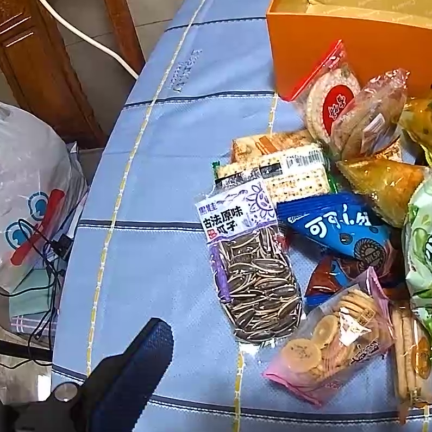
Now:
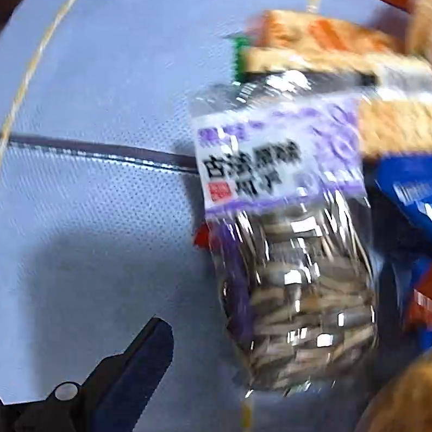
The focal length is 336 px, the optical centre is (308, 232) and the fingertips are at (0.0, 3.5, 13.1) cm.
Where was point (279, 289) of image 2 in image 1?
[240, 275]
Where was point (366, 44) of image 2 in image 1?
[289, 143]
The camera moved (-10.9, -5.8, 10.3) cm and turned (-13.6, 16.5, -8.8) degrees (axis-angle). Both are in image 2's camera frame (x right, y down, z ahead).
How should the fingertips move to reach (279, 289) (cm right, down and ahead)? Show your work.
In image 1: (240, 275)
Lens distortion: small
Corrected for the turn = (240, 275) rotated by (13.6, -16.5, 8.8) degrees = (129, 175)
Disparity in x = 129 − 279 = -150 px
Pixels from centre = 129 − 308 = -179 px
Depth = (focal length × move right − pixels from centre × move ahead) / disparity = (336 × (-10.9) − (-179) × 10.3) / (-150) = (-3662.4 − (-1843.7)) / (-150) = -1818.7 / (-150) = 12.1 cm
Right of the camera = (x − centre x) × depth / focal length = (279 − 308) × 12.1 / 336 = -1.0 cm
Down from the camera = (y − centre y) × depth / focal length = (289 − 232) × 12.1 / 336 = 2.1 cm
From the fingertips = (right, down, depth) − fingertips = (-1.0, 2.1, 12.1) − (0.0, 3.5, 13.1) = (-1.0, -1.4, -1.0) cm
Between the fingers? maybe
